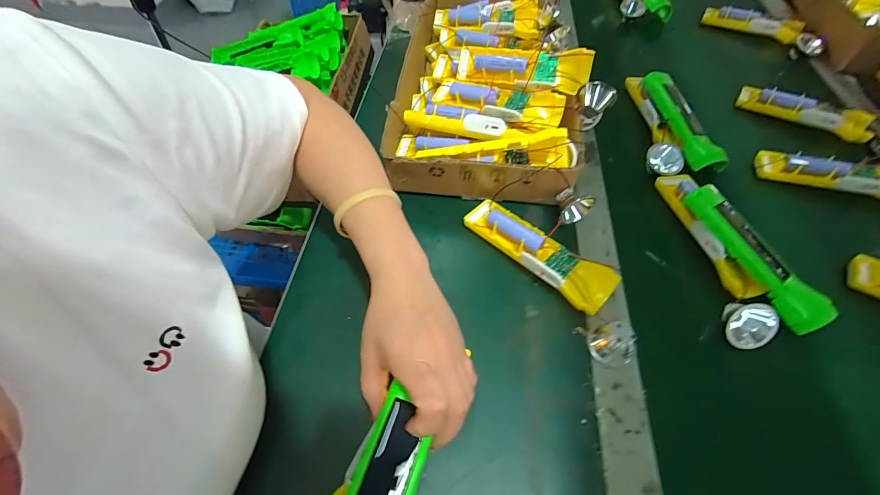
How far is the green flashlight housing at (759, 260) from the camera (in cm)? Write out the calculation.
Edges: (689, 192), (824, 326)
Real size ≈ 19.1 cm
Size in the image = √((824 − 689)² + (326 − 192)²) = 190 px
Focal length ≈ 370 px
Depth = focal length × real size / size in the image = 370 × 19.1 / 190 = 37.2 cm
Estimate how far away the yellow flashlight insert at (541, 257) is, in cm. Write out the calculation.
Edges: (479, 203), (608, 299)
Real size ≈ 16.6 cm
Size in the image = √((608 − 479)² + (299 − 203)²) = 161 px
Depth = focal length × real size / size in the image = 370 × 16.6 / 161 = 38.1 cm
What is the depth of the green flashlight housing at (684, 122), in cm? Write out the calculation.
Edges: (646, 75), (717, 172)
Real size ≈ 16.3 cm
Size in the image = √((717 − 646)² + (172 − 75)²) = 120 px
Depth = focal length × real size / size in the image = 370 × 16.3 / 120 = 50.3 cm
